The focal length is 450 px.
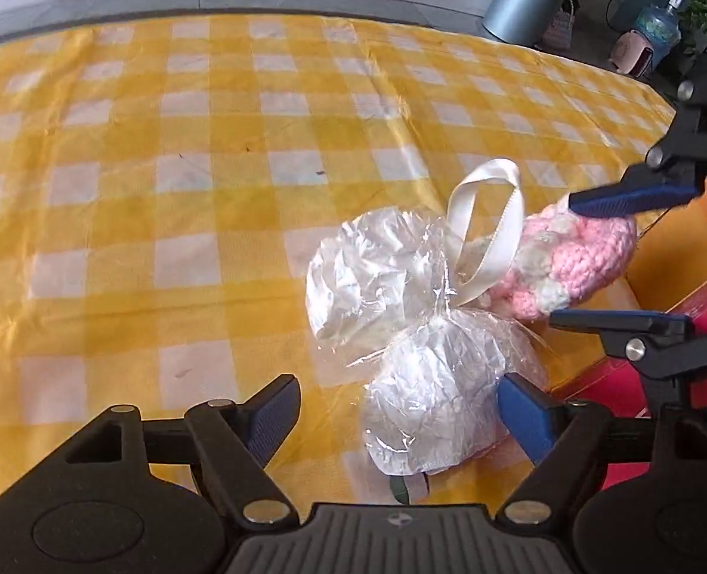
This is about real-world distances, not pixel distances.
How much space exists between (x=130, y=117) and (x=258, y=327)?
159 millimetres

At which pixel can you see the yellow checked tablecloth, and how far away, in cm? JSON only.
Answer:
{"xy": [159, 177], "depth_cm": 21.5}

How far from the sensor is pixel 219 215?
21.2 centimetres

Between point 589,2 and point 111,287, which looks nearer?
point 111,287

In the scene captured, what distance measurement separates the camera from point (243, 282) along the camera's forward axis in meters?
0.20

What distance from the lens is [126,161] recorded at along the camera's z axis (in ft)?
0.70

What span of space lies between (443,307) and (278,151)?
14.3 centimetres

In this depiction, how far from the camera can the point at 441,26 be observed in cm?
135.3

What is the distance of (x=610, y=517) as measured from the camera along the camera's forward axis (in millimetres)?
51

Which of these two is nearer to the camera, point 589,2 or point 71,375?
point 71,375

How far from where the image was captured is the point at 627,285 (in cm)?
26.2

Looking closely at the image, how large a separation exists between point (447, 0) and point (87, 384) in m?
1.78

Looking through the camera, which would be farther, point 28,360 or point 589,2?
point 589,2

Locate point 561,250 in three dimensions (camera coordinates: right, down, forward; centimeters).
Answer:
(8.0, -1.4, 15.9)

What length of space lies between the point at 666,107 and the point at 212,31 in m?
0.63

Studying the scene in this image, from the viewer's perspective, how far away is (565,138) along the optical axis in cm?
34.4

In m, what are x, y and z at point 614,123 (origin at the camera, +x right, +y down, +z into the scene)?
(0.281, -0.180, 0.402)

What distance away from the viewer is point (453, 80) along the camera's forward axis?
342 millimetres

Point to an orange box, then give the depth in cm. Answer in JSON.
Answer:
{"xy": [695, 248], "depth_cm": 21.0}
